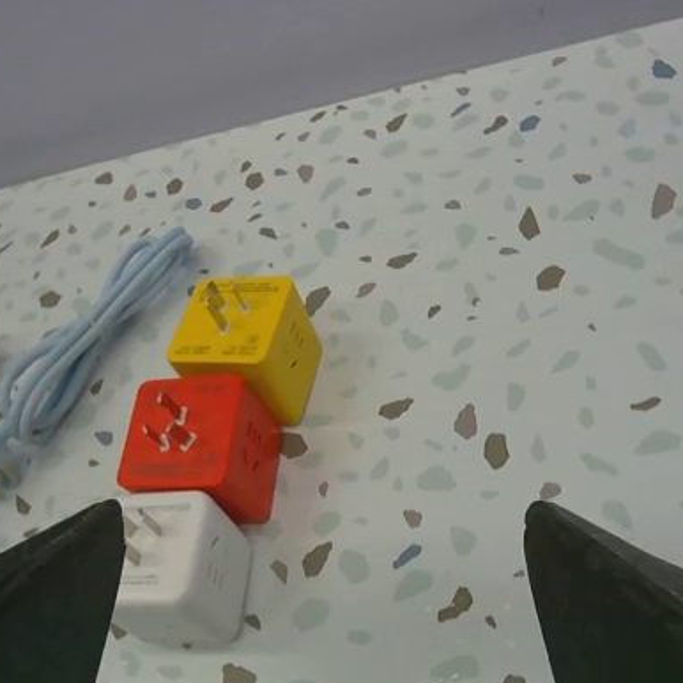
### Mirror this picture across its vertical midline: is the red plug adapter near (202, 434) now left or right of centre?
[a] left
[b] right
b

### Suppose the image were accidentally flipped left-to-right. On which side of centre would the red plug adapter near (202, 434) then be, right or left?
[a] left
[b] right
b

